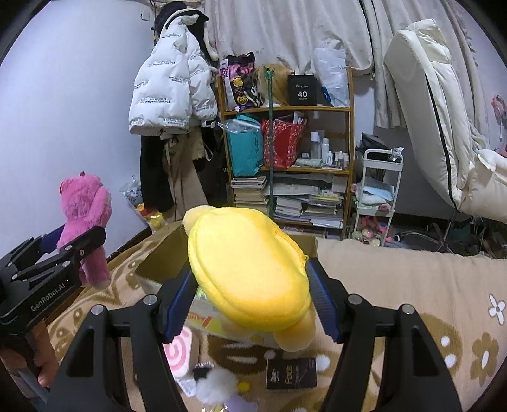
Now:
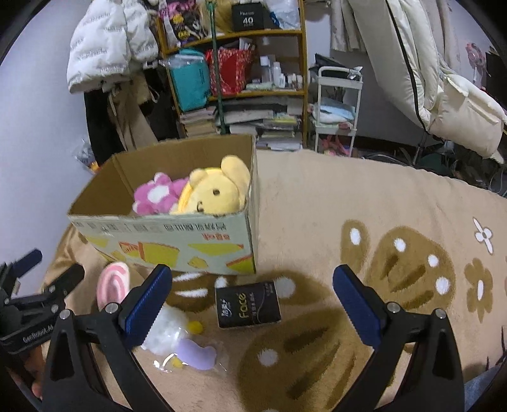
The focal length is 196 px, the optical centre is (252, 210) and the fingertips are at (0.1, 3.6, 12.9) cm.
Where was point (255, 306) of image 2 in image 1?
[299, 375]
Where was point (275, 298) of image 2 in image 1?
[315, 371]
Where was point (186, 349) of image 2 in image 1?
[235, 402]
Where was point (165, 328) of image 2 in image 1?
[218, 385]
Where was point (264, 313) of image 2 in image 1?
[303, 381]
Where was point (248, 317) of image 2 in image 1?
[291, 383]
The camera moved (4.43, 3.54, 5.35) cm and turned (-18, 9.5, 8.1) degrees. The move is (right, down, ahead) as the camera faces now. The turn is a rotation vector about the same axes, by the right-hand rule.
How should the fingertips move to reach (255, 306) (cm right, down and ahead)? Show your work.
In image 1: (299, 375)
Lens distortion: too large to triangulate
Depth ~ 17.9 cm
Right of the camera ~ 0.3 cm
Down from the camera ~ 9.5 cm
From the fingertips = (right, down, depth) - fingertips = (0.3, 9.5, 17.9) - (0.1, 3.6, 12.9) = (0.2, 5.9, 5.0) cm
Between the fingers? no
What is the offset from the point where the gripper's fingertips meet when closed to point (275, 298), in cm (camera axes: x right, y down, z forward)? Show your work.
In image 1: (315, 371)
Lens distortion: too large to triangulate
Depth ~ 18.3 cm
Right of the camera ~ 2.4 cm
Down from the camera ~ 8.9 cm
From the fingertips = (right, down, depth) - fingertips = (2.4, 8.9, 18.3) - (0.1, 3.6, 12.9) = (2.3, 5.3, 5.4) cm
Between the fingers? no
